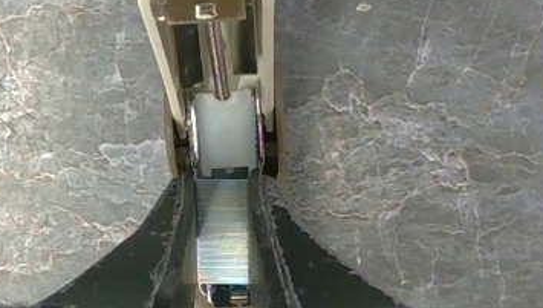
1. Tell me the distance from the camera to the spot at pixel (208, 9). Answer in centimeters.
10.8 cm
2. How far does the spot at pixel (441, 239) sit from the spot at pixel (208, 9) in centimeters?
10.3 cm
3. distance from camera to the spot at pixel (451, 20) in centimeters?
17.0 cm
4. depth from camera for the spot at pixel (393, 75)
Answer in centimeters.
17.2 cm
5. How much farther into the scene does the spot at pixel (31, 6) lie than the spot at pixel (201, 68) in centimeters?
3.0 cm
